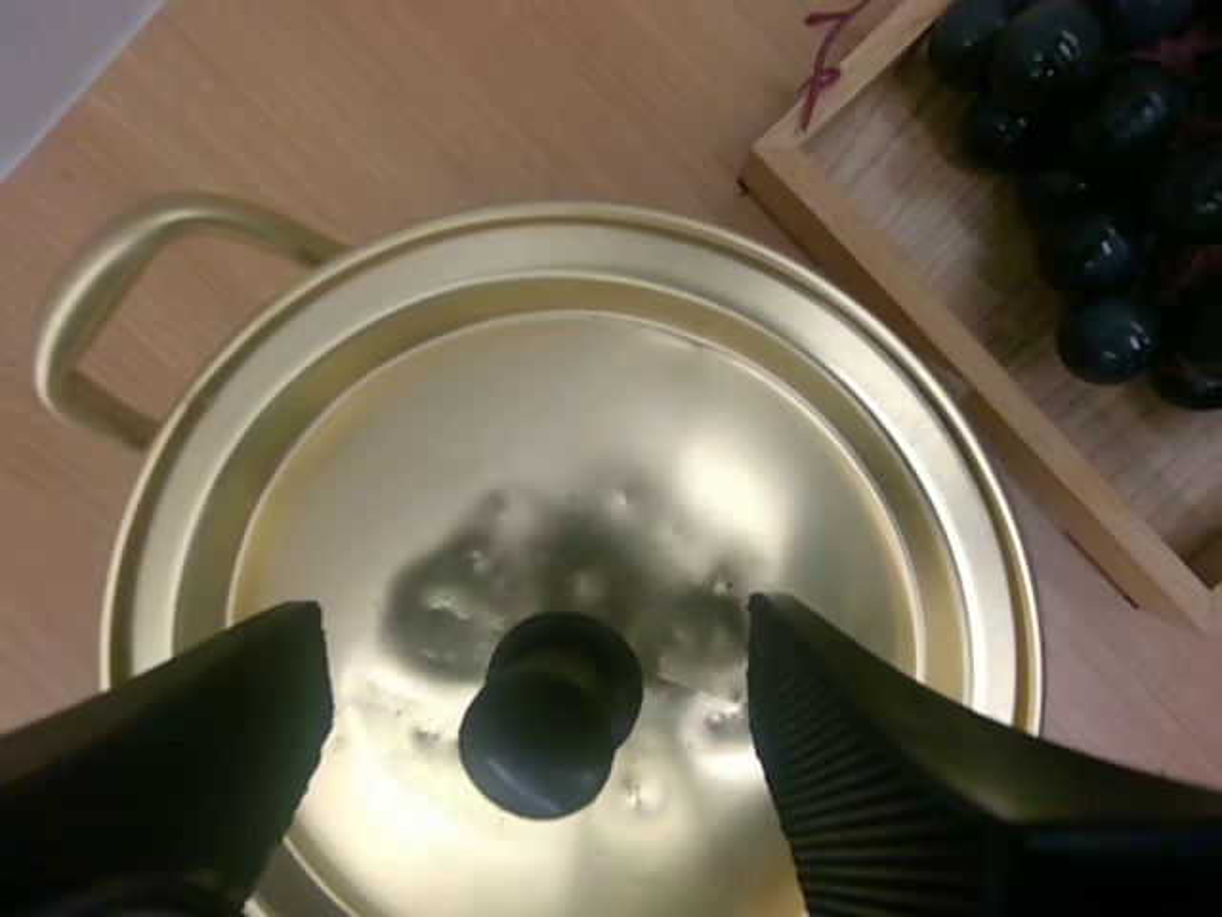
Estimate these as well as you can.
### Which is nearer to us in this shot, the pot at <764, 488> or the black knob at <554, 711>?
The black knob

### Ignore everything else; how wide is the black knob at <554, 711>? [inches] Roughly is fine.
Around 1 inch

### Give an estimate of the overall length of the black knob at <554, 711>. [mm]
Around 33 millimetres

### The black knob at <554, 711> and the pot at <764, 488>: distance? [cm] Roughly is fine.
Around 5 centimetres

